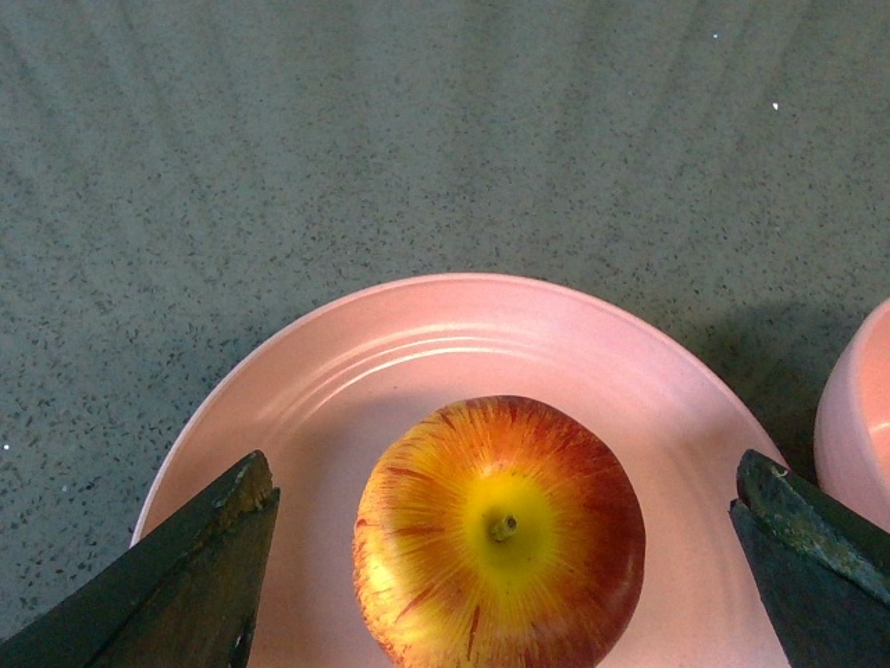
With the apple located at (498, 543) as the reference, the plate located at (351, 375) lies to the left in the picture.
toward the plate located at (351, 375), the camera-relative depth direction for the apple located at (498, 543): farther
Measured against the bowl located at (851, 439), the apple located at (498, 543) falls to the left in the image.
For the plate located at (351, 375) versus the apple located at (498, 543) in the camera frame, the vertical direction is up.
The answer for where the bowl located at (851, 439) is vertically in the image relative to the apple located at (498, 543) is up.
